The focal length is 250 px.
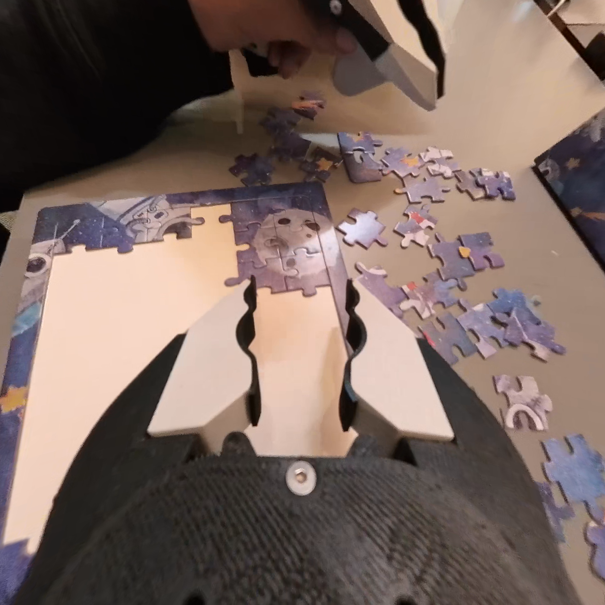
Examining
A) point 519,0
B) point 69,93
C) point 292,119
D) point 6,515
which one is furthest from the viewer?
point 519,0

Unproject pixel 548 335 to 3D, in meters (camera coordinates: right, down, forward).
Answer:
(0.169, 0.022, 0.175)

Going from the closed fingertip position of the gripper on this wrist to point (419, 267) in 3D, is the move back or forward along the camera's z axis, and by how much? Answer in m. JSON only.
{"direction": "forward", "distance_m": 0.040}

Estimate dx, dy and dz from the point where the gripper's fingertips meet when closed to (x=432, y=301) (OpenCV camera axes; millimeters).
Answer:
(93, 14, 28)

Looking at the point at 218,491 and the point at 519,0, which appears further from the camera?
the point at 519,0

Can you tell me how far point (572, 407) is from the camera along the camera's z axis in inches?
6.30

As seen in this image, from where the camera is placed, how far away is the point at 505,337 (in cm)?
17.2

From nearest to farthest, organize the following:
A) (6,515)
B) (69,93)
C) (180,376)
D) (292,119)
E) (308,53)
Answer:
(180,376) < (6,515) < (69,93) < (308,53) < (292,119)

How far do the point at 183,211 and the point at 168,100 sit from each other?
8.4cm

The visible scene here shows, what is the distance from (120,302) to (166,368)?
121mm

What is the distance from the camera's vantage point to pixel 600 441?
0.153m

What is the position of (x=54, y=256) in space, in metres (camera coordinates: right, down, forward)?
(-0.172, -0.032, 0.176)

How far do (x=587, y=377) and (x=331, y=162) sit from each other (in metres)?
0.244

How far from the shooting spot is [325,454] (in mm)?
142

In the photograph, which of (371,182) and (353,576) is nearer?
(353,576)

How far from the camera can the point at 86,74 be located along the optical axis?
16.3 cm

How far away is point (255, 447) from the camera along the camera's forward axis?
142 mm

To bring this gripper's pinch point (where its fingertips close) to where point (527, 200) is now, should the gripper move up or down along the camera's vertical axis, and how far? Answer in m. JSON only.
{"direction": "up", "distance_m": 0.075}

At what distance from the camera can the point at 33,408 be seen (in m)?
0.142

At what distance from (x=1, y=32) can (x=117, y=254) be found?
134 mm

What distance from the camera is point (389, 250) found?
0.196m

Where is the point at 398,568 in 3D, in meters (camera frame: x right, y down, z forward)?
(0.015, 0.041, 0.039)

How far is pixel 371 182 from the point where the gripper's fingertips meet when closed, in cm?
12.7

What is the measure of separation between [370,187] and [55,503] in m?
0.243

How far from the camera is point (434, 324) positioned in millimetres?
176

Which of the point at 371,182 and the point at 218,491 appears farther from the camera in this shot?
the point at 371,182

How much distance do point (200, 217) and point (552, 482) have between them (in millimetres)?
282
